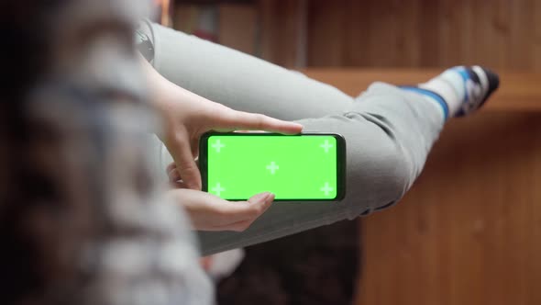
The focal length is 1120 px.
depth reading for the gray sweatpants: 1.40 m
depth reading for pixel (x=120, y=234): 0.83 m
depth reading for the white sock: 1.64 m
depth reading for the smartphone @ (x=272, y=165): 1.24 m
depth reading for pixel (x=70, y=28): 0.81 m
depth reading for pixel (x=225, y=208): 1.20 m
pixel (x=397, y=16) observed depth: 2.46 m
